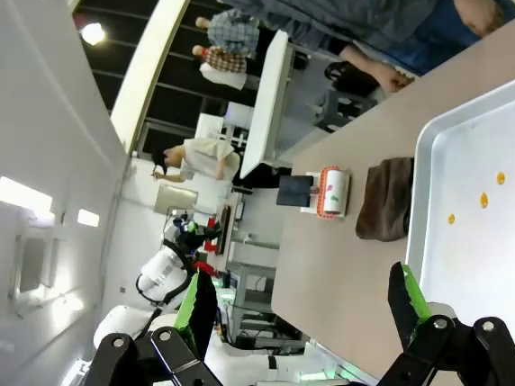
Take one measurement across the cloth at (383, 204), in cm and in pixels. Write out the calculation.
True size: about 16.4 cm
Edges: (380, 241), (388, 159)
Apparent size = sqrt((388 - 380)^2 + (241 - 159)^2) = 82 px
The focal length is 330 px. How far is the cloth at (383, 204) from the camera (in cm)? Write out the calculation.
Depth = focal length * true size / apparent size = 330 * 16.4 / 82 = 66.0 cm
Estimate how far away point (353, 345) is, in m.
0.622
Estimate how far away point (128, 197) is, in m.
5.308
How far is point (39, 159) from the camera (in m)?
2.205
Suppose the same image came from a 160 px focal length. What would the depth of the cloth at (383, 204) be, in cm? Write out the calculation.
Depth = focal length * true size / apparent size = 160 * 16.4 / 82 = 32.0 cm
